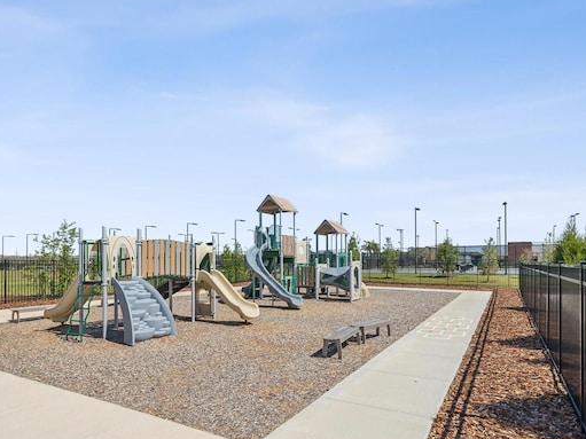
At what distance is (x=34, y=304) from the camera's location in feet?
58.6

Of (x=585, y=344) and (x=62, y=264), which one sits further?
(x=62, y=264)

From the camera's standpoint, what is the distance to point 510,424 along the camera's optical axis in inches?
210

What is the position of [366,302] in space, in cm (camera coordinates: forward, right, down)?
(1941, 316, 356)

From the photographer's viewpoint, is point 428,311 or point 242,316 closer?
point 242,316

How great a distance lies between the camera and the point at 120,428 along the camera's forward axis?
5.27 meters

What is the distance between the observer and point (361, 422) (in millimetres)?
5347

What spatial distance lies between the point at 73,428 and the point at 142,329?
5.50m

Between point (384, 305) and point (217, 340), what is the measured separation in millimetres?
9195

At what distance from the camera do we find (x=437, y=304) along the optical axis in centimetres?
1810

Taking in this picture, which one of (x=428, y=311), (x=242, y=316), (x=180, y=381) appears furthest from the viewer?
(x=428, y=311)

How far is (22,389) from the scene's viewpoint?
6872 millimetres

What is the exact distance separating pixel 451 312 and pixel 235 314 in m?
7.43

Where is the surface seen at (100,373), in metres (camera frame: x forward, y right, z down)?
(7.88, -3.29, 2.63)

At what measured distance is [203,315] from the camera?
49.2 ft

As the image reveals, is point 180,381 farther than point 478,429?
Yes

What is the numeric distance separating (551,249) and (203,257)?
1108 inches

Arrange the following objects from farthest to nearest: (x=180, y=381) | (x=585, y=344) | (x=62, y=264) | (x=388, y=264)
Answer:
(x=388, y=264), (x=62, y=264), (x=180, y=381), (x=585, y=344)

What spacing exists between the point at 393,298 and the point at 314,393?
583 inches

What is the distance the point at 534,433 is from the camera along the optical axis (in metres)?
5.06

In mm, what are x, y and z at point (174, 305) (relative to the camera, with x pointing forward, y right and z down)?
(17644, -4550, 3331)

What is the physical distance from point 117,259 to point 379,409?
28.0ft

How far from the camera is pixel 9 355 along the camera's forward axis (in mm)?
9118
